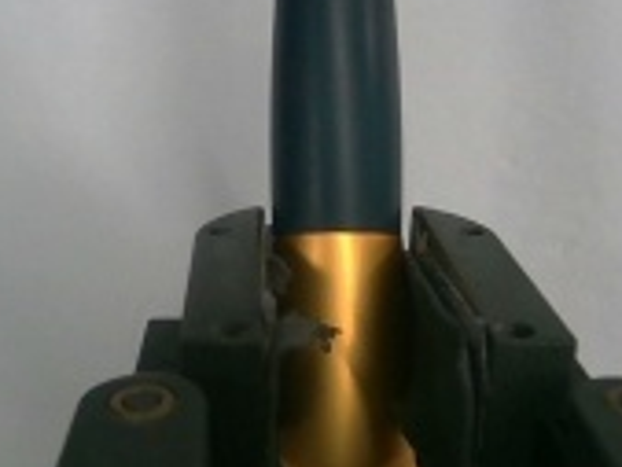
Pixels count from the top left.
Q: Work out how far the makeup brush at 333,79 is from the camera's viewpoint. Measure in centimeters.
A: approximately 9.6 centimeters
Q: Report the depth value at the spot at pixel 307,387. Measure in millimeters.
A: approximately 92 millimeters
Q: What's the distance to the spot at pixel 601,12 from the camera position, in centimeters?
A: approximately 17.7 centimeters
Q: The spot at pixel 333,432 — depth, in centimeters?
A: approximately 9.1 centimeters
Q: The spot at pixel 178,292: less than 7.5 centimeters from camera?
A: nope
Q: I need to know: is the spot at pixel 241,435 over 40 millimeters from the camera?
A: yep
